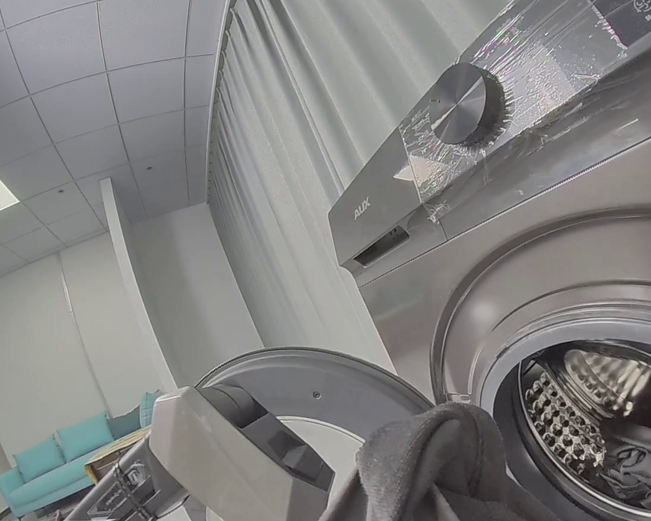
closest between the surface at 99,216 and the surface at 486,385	surface at 486,385
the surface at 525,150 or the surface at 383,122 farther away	surface at 383,122
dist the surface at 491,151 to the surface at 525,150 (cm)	2.3
